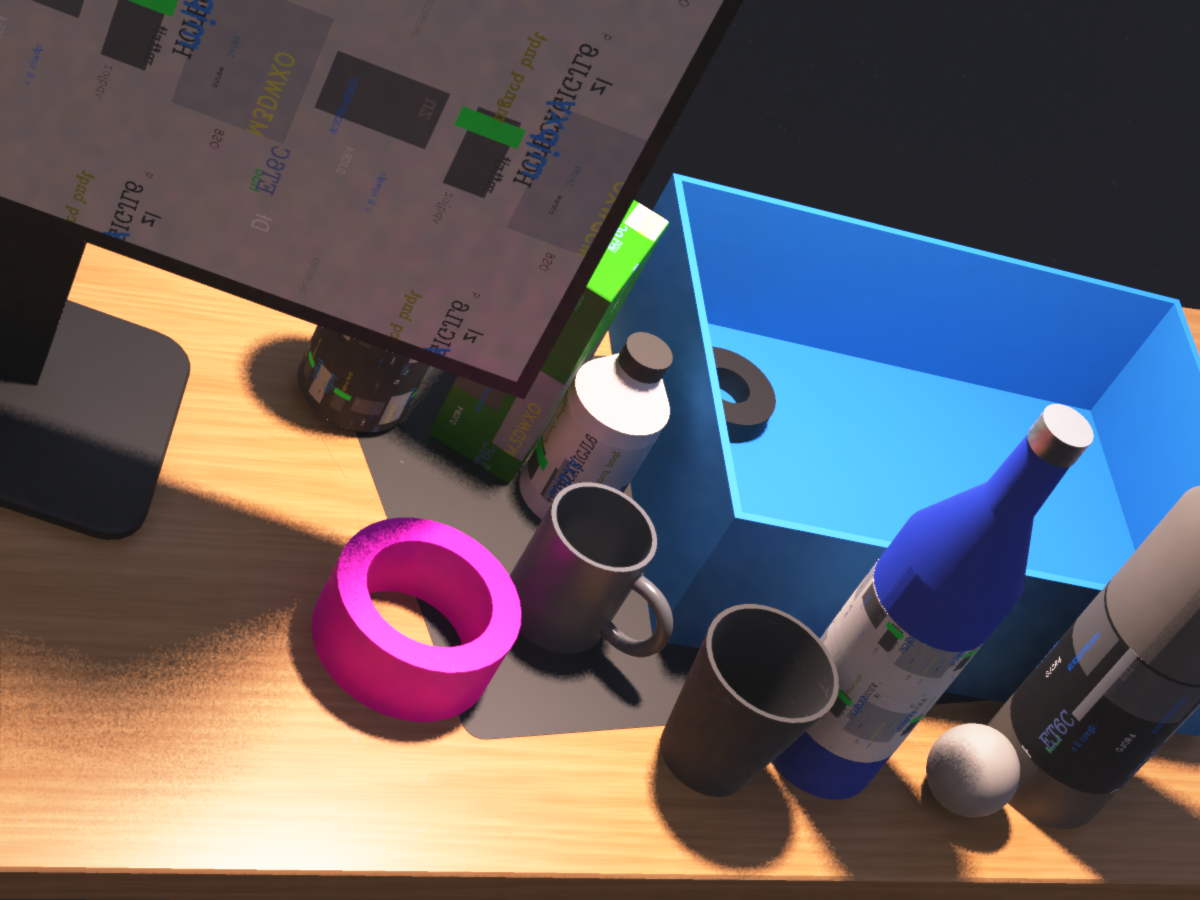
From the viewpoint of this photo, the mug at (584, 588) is 1.41 m away.
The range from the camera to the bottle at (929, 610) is 1.35 m.
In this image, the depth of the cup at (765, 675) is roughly 1.44 m.
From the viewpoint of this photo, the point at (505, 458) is 1.52 m away.
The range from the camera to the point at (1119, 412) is 1.79 m.
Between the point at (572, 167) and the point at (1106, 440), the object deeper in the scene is the point at (1106, 440).
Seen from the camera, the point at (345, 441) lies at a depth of 1.50 m.
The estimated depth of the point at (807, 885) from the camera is 1.42 m.
